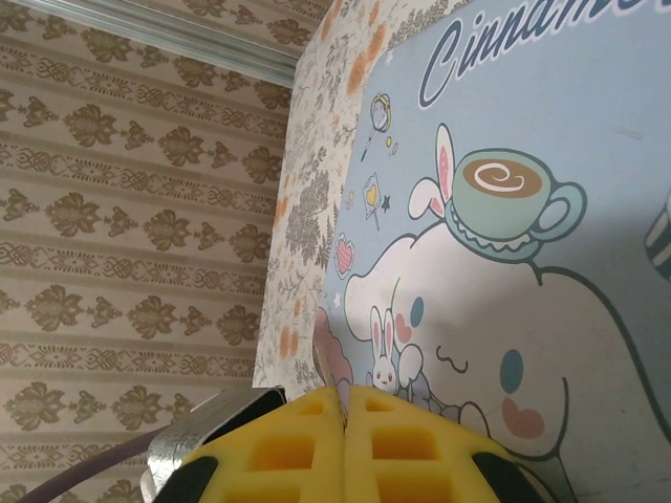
Q: Please verify whether the lens is less than 400 mm from the point at [91, 150]. True or false?
A: false
Q: Which one is farther, camera-wise: the point at [550, 31] or the point at [649, 299]?
A: the point at [550, 31]
Q: Calculate the distance from the point at [550, 31] to the point at [91, 150].
A: 707 mm
